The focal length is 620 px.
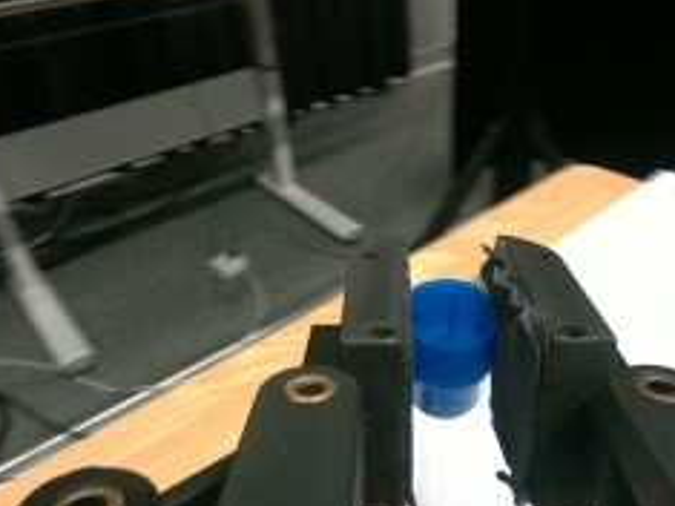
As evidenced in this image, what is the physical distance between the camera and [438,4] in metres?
2.66

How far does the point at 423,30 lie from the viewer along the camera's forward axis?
267.0 centimetres

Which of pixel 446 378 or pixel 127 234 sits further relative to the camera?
pixel 127 234

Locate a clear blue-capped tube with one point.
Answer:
(449, 343)

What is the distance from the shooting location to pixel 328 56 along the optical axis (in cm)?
235.6

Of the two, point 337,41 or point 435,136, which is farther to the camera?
point 337,41

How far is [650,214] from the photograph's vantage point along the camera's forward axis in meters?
0.54

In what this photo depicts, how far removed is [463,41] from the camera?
1.41 meters

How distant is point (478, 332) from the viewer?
0.284 ft

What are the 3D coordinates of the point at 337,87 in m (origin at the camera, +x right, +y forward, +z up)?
(0.005, 2.444, 0.641)

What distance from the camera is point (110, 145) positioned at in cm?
160.5

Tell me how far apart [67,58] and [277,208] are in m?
0.68

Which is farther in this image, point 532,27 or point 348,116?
point 348,116

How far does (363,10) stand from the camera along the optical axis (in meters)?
2.36

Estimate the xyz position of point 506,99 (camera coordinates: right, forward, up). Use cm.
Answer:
(40.8, 147.6, 36.9)

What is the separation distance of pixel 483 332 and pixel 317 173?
1954 mm

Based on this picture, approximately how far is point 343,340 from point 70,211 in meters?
1.99

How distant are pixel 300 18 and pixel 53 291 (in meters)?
1.24
